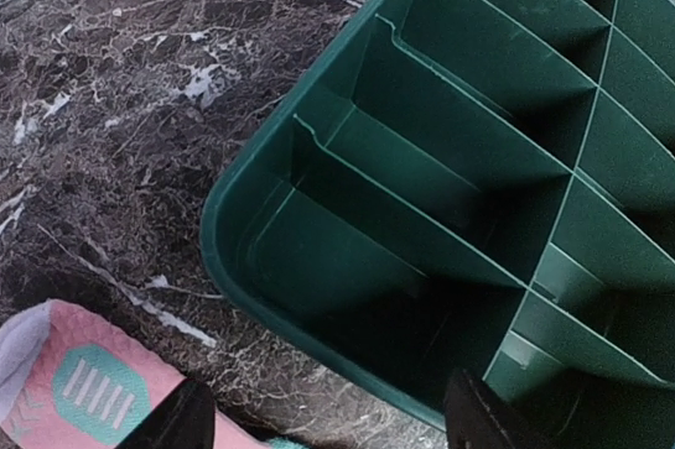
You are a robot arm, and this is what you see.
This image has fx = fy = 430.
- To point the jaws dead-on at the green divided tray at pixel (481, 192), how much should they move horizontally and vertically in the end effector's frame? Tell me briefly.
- Move 9 centimetres right and 2 centimetres down.
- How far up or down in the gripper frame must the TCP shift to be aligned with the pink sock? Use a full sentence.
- In the tool frame, the up-or-down offset from the tool line to the pink sock is 8 centimetres down.
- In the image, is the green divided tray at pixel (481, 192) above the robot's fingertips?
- Yes.
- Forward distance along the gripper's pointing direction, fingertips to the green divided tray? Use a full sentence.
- Measured along the approach axis, the fingertips are short of the green divided tray by 15 centimetres.
